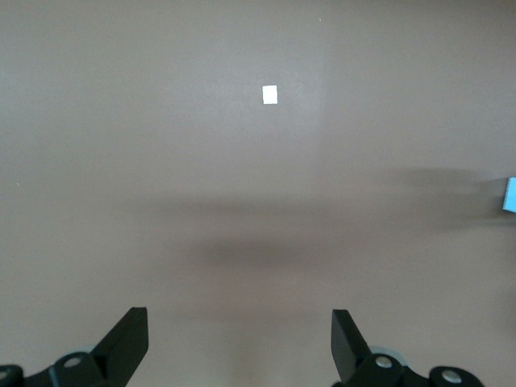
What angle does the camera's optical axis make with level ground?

~80 deg

